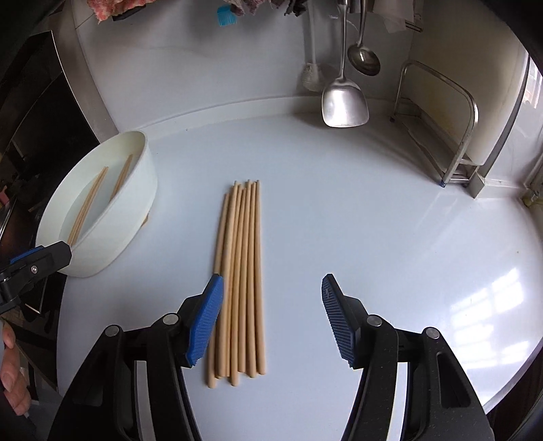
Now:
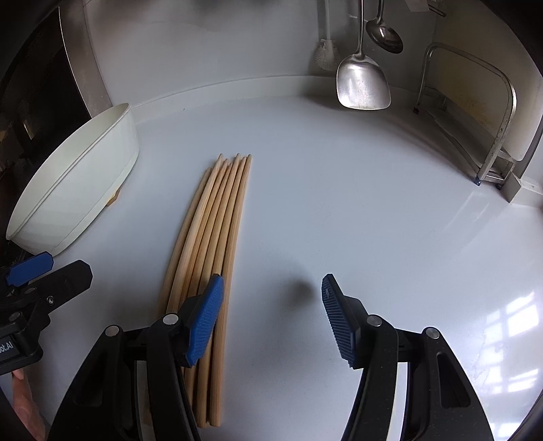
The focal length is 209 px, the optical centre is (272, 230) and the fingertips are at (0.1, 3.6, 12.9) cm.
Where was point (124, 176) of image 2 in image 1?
[152, 200]
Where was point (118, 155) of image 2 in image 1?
[147, 183]
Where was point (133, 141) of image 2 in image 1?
[154, 168]
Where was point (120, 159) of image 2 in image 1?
[148, 186]
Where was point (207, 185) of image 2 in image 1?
[230, 208]
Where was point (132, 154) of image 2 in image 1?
[154, 178]
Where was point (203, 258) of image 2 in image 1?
[239, 272]
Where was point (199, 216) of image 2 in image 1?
[230, 236]
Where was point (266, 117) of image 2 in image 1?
[265, 140]
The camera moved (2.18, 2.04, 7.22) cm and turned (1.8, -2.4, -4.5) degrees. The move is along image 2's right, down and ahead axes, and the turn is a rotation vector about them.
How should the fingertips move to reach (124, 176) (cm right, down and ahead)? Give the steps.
In image 1: (152, 200)
Lens distortion: too large to triangulate
Depth by eye ≈ 20.7 cm
Right of the camera ≈ -18.6 cm
Down from the camera ≈ -6.7 cm
From the fingertips = (right, down, depth) − fingertips = (-18.6, -6.7, 20.7) − (0.1, 3.6, 12.9) = (-18.7, -10.3, 7.8) cm
Is that point where the fingertips would close? no
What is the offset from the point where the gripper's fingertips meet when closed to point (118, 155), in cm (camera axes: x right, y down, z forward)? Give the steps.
In image 1: (147, 183)
Lens distortion: too large to triangulate
Depth by eye ≈ 18.5 cm
Right of the camera ≈ -18.2 cm
Down from the camera ≈ -8.9 cm
From the fingertips = (right, down, depth) − fingertips = (-18.2, -8.9, 18.5) − (0.1, 3.6, 12.9) = (-18.3, -12.5, 5.6) cm
Is that point where the fingertips would close? no
